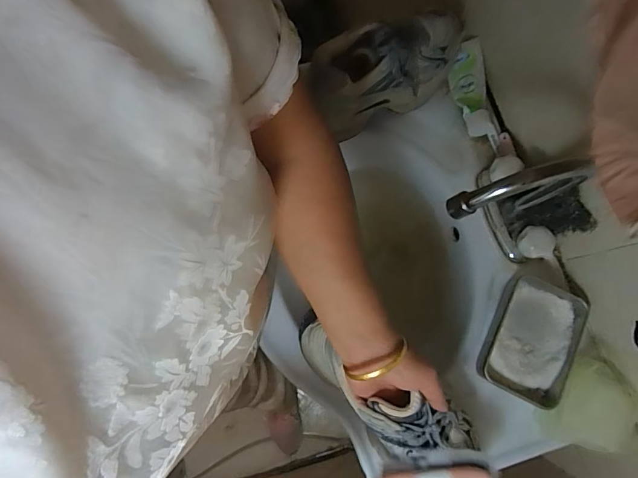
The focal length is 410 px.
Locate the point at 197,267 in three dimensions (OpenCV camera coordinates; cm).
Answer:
(-5.7, 1.3, 19.2)

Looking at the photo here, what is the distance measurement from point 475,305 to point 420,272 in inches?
3.56

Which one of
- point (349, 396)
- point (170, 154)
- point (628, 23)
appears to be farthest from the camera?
point (349, 396)

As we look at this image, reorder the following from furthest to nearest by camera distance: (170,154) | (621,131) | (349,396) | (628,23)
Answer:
(349,396) → (621,131) → (628,23) → (170,154)

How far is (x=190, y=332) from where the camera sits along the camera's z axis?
209 mm

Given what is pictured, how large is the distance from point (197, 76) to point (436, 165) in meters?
0.481

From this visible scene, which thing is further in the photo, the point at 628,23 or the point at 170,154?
the point at 628,23

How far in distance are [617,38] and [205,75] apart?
23.9cm

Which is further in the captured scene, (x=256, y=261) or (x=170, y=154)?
(x=256, y=261)

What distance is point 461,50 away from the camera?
0.597 m

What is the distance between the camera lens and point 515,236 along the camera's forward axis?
0.534 meters

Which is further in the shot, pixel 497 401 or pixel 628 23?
pixel 497 401

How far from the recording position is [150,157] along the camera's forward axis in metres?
0.155

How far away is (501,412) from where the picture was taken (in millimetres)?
512

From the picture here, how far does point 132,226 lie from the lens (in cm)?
16.1

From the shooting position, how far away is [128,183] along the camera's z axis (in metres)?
0.153

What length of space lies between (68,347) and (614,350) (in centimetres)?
58.6

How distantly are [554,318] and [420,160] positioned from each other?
10.84 inches

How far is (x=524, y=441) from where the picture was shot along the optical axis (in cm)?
50.2

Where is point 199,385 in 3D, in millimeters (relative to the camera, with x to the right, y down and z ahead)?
(-69, 85, 238)

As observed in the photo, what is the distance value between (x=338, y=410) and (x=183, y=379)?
0.323m

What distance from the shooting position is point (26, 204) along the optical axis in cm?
13.2

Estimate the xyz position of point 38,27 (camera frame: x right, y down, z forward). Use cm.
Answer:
(-8.2, -6.2, 12.0)
